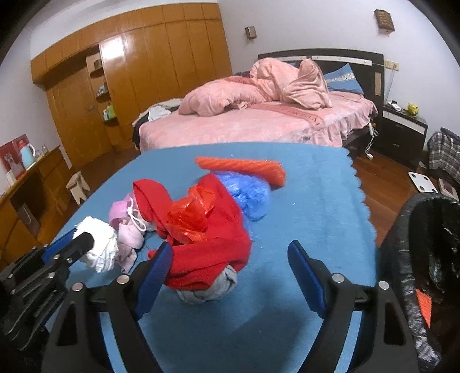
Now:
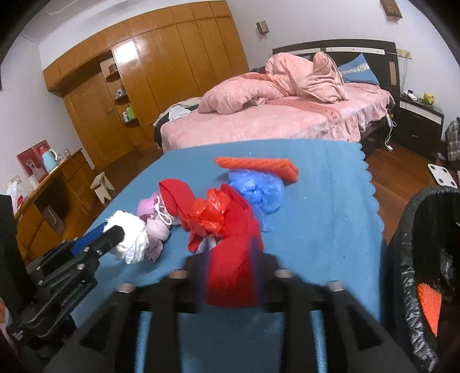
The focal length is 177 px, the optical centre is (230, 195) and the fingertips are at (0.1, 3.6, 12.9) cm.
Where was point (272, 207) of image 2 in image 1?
[258, 214]
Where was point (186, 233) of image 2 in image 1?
[162, 240]
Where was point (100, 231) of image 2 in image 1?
[70, 238]
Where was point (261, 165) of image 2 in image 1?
[246, 167]
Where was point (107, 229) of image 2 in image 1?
[76, 235]
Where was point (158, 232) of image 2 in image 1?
[130, 240]
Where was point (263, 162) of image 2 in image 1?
[249, 163]
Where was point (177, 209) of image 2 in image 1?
[152, 213]
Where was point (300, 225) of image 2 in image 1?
[289, 233]
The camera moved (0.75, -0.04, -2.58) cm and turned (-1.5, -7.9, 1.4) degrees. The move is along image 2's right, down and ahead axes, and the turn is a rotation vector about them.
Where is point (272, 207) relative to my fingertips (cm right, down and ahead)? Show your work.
Match in image 1: (258, 214)
Lens distortion: small
Without the rotation = (258, 214) rotated by (1.5, 7.9, -1.4) degrees = (284, 209)
Shift in x = 284 − 272 = 12 px
Pixels from centre = 284 − 230 = 54 px
Depth = (focal length × move right − pixels from centre × move ahead) / shift = (177 × 0.75 − 54 × (-2.58)) / 12 = (132.75 − (-139.32)) / 12 = 272.07 / 12 = 22.7 cm
Right of the camera = (x − centre x) × depth / focal length = (272 − 230) × 22.7 / 177 = 5.4 cm
Down from the camera = (y − centre y) × depth / focal length = (207 − 195) × 22.7 / 177 = 1.5 cm
From the fingertips = (right, down, depth) − fingertips = (5.4, 1.5, 22.7) − (0.1, 3.6, 12.9) = (5.3, -2.1, 9.8) cm
Would closing now pinch that exact spot? no
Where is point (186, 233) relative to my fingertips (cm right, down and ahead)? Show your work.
Match in image 1: (162, 240)
Lens distortion: small
Without the rotation = (162, 240) rotated by (1.5, 7.9, -1.4) degrees = (190, 235)
Shift in x = 190 − 186 = 4 px, too small to triangulate
Estimated depth ≈ 25.3 cm
Right of the camera ≈ -6.5 cm
Down from the camera ≈ 5.6 cm
From the fingertips = (right, down, depth) − fingertips = (-6.5, 5.6, 25.3) − (0.1, 3.6, 12.9) = (-6.6, 2.0, 12.4) cm
Would closing now pinch that exact spot? no
